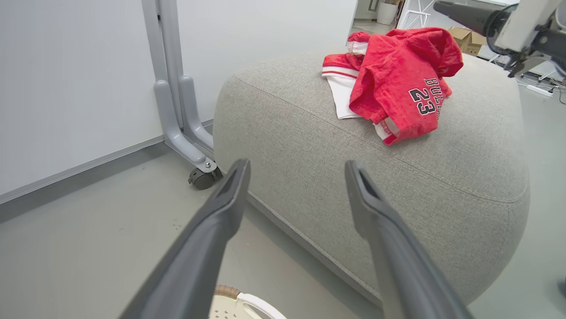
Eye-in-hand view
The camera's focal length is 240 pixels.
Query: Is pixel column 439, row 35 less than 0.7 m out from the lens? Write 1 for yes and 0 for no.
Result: 1
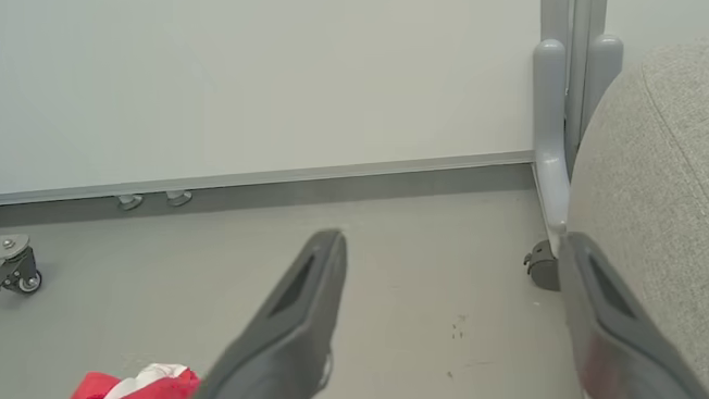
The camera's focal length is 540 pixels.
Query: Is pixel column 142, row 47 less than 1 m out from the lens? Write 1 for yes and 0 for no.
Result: 1
